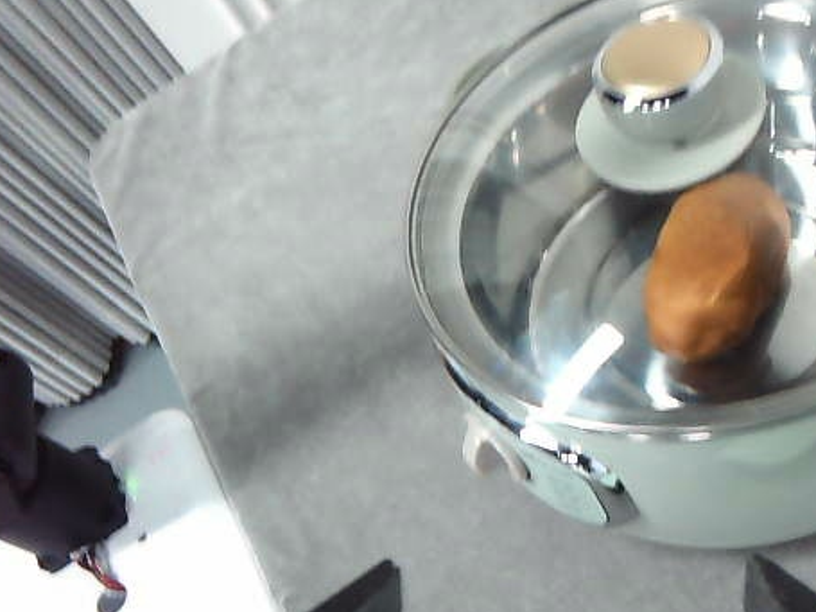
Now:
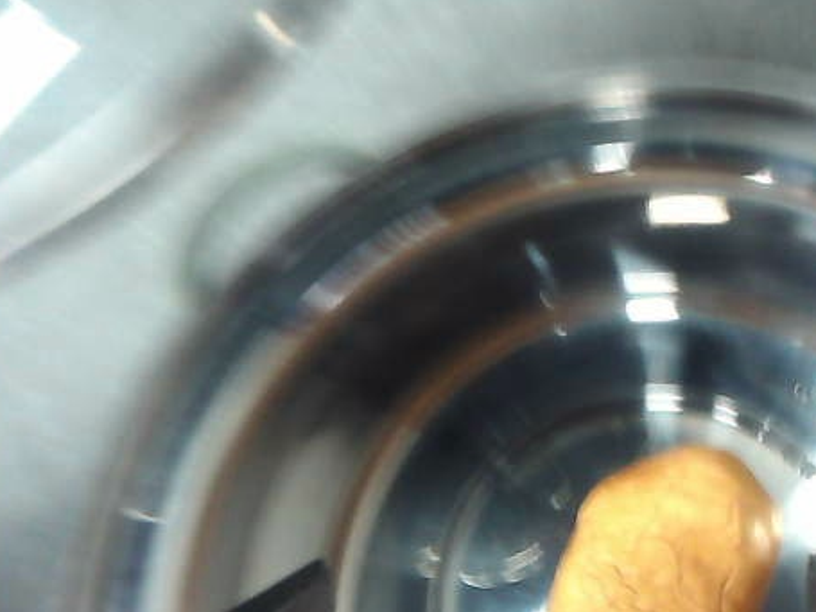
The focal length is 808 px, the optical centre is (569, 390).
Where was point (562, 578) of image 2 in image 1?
[662, 233]
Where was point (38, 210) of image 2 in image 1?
[316, 174]
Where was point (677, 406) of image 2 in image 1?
hidden
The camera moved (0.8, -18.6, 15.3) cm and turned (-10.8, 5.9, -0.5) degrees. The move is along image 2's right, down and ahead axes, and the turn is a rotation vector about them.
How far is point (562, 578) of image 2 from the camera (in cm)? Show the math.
Same point in image 1: (662, 233)
Lens distortion: small
Corrected for the turn = (662, 233) rotated by (10.8, -5.9, 0.5) degrees = (583, 69)
Parallax in y = 69 − 578 = -509 px
Pixels from centre = 69 − 390 = -321 px
Depth = (focal length × move down − pixels from centre × move ahead) / parallax = (808 × (-18.6) − (-321) × 15.3) / (-509) = (-15028.8 − (-4911.3)) / (-509) = -10117.5 / (-509) = 19.9 cm
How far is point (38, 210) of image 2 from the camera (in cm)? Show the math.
Same point in image 1: (316, 174)
Lens distortion: small
Corrected for the turn = (316, 174) rotated by (10.8, -5.9, 0.5) degrees = (201, -16)
Parallax in y = -16 − 210 = -226 px
Pixels from centre = -16 − 390 = -406 px
Depth = (focal length × move down − pixels from centre × move ahead) / parallax = (808 × (-18.6) − (-406) × 15.3) / (-226) = (-15028.8 − (-6211.8)) / (-226) = -8817 / (-226) = 39.0 cm
